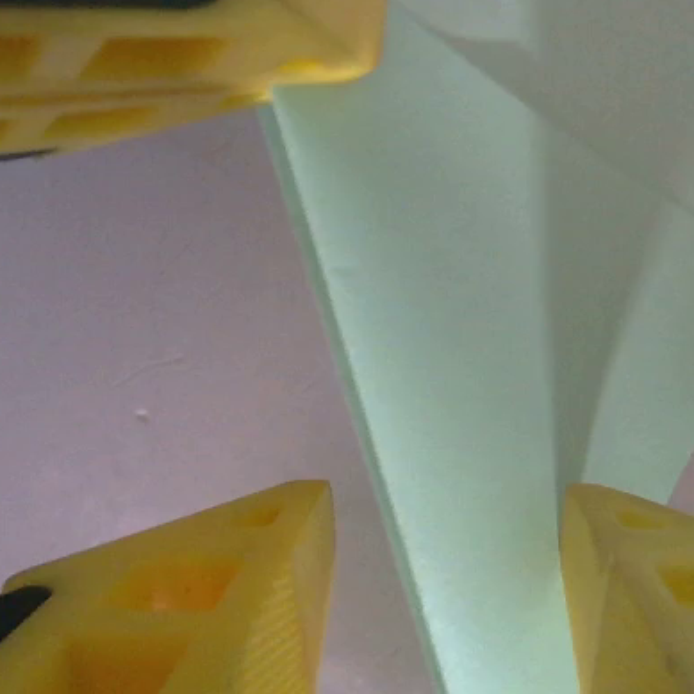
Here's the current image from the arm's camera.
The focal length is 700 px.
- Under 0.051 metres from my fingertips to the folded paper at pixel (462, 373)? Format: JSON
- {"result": true}
